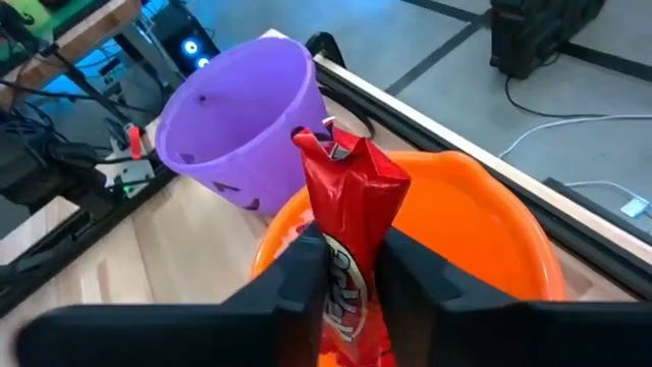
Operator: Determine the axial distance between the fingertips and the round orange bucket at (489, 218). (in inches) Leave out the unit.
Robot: 3.0
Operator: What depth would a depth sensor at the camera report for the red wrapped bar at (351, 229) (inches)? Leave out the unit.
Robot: 3.3
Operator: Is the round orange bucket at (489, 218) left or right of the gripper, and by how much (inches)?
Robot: 3.3 to the right
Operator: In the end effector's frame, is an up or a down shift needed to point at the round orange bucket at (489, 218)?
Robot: down
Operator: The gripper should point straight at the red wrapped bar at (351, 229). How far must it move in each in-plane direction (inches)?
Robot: 0.1 to the left; 0.6 up
